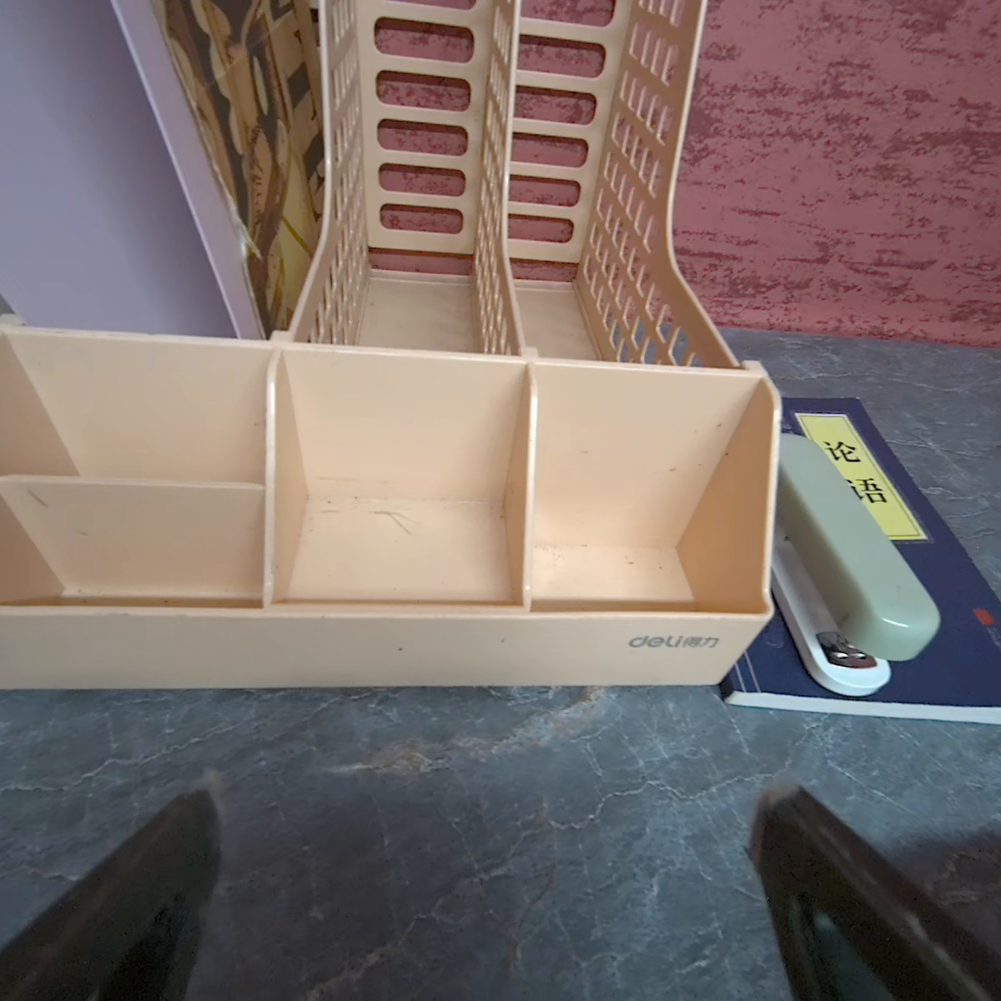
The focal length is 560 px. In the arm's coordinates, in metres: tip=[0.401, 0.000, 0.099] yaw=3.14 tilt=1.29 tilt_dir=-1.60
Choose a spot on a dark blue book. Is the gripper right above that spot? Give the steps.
Dark blue book: pixel (974, 679)
Going straight down, the gripper lands at: (454, 944)
Error right in the image ~ 0.201 m
Error up in the image ~ 0.079 m
Image right, in the arm's axes = (cos(yaw), sin(yaw)) = (cos(3.14), sin(3.14)) = (-1.000, 0.002)
Image up, in the arm's axes = (-sin(yaw), cos(yaw)) = (-0.002, -1.000)
Move = error right * image right + error up * image up = 0.201 * (-1.000, 0.002) + 0.079 * (-0.002, -1.000) = (-0.201, -0.079) m
Goal = tip + move = (0.401, 0.000) + (-0.201, -0.079) = (0.200, -0.079) m
Distance to move = sqrt((-0.201)**2 + (-0.079)**2) = 0.216 m
Lined up (within 0.02 m)? 0.216 >= 0.02, so no
